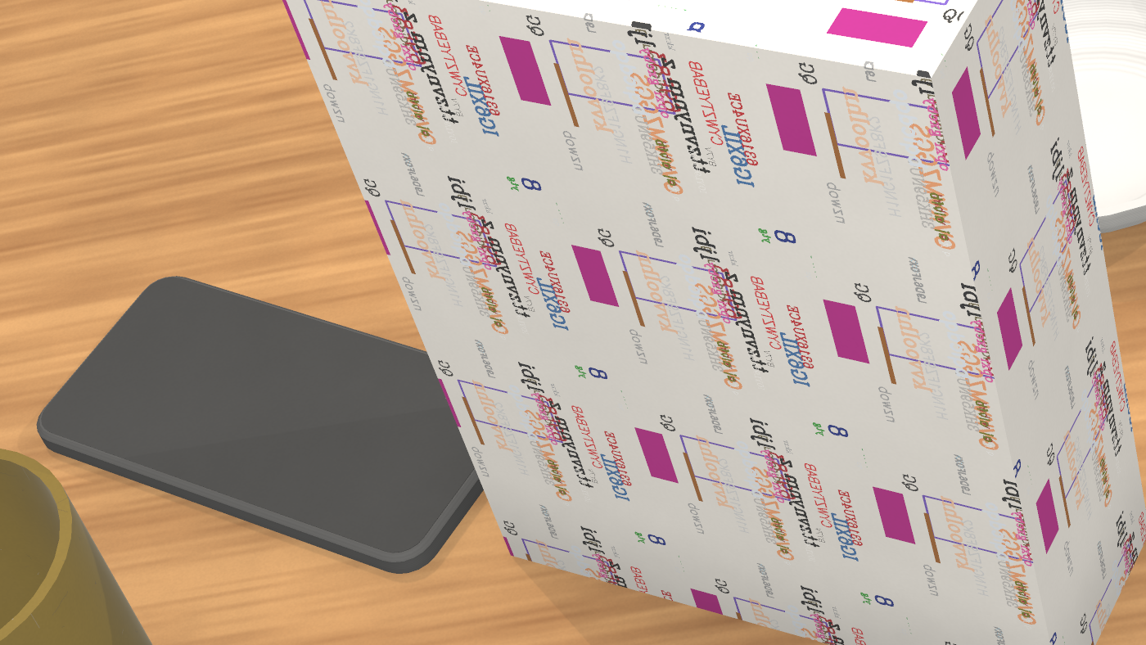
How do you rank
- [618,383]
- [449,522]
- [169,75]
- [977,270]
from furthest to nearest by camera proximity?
[169,75] > [449,522] > [618,383] > [977,270]

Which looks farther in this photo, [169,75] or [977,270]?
[169,75]

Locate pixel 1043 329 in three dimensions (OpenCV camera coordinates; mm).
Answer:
(102, 2, 639)

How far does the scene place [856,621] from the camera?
2.359 feet

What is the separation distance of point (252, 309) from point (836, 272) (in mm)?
283

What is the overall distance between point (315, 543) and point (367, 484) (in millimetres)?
21

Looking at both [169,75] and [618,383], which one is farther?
[169,75]

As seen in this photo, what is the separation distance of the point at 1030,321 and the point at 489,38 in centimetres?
13.1

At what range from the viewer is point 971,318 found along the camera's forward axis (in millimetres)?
608

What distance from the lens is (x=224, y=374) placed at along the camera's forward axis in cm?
84.2

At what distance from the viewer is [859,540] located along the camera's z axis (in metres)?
0.691

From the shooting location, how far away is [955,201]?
1.910 ft

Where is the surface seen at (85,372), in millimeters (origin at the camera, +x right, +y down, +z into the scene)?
(-142, 15, 857)

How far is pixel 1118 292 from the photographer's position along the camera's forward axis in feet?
2.597

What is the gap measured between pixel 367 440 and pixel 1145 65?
0.810ft

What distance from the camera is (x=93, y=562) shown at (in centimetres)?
69.8

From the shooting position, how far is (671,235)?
0.637 metres

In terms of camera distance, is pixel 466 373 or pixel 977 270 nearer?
pixel 977 270

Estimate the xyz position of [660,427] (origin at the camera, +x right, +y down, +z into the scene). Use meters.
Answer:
(0.021, 0.025, 0.697)

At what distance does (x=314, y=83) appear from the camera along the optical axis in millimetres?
936

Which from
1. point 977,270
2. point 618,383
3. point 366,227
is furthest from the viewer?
point 366,227

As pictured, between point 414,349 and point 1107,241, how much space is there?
0.642ft

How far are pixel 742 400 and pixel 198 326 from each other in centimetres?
24.0
